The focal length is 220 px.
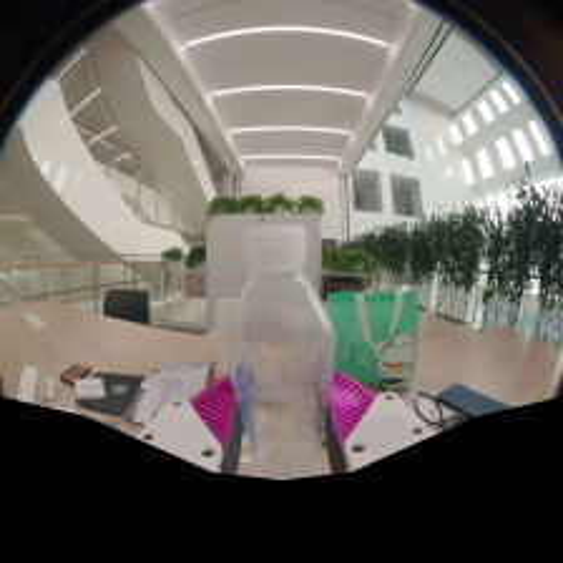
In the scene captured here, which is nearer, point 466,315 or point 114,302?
point 114,302

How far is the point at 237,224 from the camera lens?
2864mm

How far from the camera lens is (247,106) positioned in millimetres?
4418

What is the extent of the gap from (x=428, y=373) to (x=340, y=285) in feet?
8.416

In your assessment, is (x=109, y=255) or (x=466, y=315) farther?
(x=109, y=255)

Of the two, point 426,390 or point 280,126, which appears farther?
point 280,126

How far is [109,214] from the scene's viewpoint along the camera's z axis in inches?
102.00

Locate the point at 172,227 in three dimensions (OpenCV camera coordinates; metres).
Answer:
(-2.957, -1.411, 5.223)

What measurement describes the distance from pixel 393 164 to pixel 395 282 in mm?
4182

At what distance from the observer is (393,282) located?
375.5cm

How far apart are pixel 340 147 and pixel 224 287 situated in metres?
5.973

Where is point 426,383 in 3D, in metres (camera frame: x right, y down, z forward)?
(0.379, 0.273, 0.439)

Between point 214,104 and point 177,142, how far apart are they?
1522mm

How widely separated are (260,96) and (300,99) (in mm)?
1013

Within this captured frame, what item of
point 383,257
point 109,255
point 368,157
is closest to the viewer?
point 109,255

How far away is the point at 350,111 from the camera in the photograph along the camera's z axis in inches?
165.75

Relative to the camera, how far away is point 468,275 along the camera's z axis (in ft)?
6.301

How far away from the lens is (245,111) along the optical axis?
15.171ft

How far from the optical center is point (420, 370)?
0.519 meters

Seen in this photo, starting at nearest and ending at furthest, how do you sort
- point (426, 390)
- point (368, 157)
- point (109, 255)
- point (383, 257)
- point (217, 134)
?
1. point (426, 390)
2. point (109, 255)
3. point (383, 257)
4. point (217, 134)
5. point (368, 157)

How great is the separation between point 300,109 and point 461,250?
512.6 centimetres

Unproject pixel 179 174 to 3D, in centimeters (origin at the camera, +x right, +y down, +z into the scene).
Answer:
(-297.5, -304.5, 529.4)

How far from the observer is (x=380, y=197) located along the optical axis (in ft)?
19.287
